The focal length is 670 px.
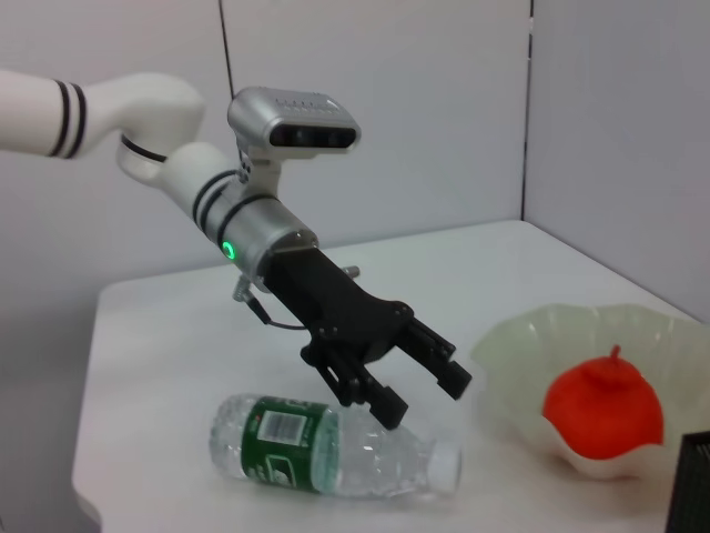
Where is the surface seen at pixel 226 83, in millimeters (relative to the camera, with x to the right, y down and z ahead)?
(-166, -226, 827)

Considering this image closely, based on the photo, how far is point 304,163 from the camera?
0.89 meters

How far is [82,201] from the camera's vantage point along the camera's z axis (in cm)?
83.4

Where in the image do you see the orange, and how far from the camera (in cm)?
(605, 404), 47.5 cm

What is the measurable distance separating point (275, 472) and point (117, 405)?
21.0 cm

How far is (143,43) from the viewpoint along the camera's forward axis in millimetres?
786

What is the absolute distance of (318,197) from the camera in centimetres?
91.4

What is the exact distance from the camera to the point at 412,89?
88.8cm

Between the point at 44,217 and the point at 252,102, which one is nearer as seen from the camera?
the point at 252,102

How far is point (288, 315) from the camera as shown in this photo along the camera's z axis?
2.468 ft

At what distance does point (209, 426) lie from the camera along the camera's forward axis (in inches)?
22.36

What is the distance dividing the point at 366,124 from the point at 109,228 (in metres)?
0.36

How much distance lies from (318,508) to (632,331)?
31.7cm

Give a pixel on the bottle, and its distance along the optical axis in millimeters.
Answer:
(322, 449), 461 millimeters

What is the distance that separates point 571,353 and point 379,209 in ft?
1.36

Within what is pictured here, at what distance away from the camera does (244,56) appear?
82.1 centimetres

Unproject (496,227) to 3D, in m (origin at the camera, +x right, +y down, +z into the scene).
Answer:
(0.195, -0.060, 0.982)

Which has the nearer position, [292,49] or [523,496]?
[523,496]

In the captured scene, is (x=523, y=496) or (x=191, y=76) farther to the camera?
(x=191, y=76)
